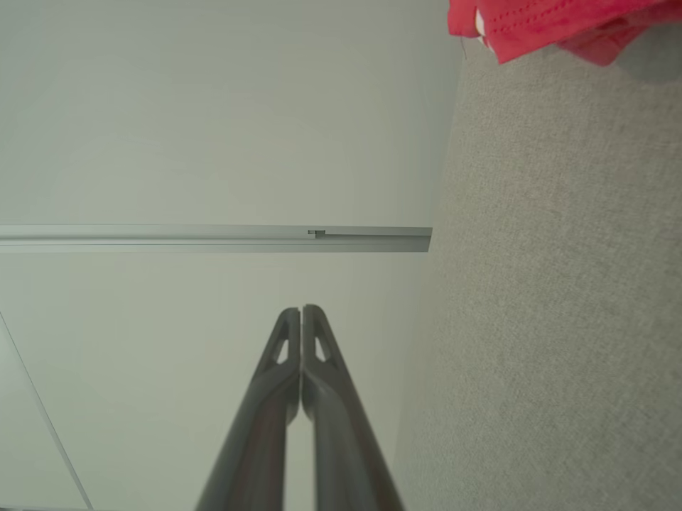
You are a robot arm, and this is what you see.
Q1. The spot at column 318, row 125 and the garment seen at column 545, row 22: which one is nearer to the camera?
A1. The garment seen at column 545, row 22

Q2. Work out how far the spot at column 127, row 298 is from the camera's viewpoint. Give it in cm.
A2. 75.7 centimetres

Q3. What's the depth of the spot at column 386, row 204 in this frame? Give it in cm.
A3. 71.9 centimetres

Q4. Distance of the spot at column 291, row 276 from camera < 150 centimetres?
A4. Yes

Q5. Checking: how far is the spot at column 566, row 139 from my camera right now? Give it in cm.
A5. 20.7 centimetres

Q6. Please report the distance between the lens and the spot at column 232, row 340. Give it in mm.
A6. 822 millimetres

